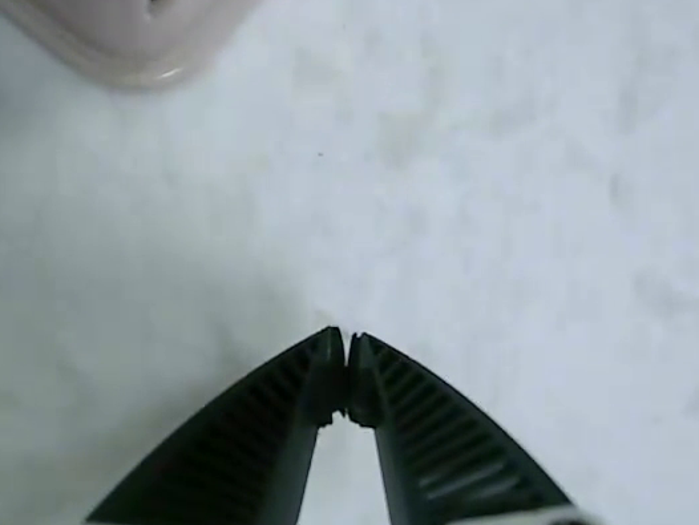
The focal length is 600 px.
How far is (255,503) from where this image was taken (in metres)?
0.09

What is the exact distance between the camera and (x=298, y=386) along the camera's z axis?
11.4cm

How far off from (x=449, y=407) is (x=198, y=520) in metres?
0.04

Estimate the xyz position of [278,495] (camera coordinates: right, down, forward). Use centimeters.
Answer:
(-1.1, 3.7, 9.6)

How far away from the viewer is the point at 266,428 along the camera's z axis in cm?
10.2

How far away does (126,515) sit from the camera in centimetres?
8.5

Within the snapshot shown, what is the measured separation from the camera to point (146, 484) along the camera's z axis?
0.09 meters

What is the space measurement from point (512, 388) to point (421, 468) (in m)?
0.11

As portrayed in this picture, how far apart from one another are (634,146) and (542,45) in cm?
4.9

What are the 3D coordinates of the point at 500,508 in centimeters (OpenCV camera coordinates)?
(2.2, 3.5, 8.6)

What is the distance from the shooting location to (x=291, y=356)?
122 mm

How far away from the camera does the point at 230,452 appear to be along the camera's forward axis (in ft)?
0.32

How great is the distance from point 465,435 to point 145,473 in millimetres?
50

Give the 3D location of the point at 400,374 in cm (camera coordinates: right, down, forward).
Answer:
(1.0, 2.1, 11.5)

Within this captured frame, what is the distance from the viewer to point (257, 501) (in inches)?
3.49

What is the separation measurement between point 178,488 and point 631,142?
19.0 cm

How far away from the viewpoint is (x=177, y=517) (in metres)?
0.09

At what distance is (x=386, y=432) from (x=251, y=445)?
0.02m
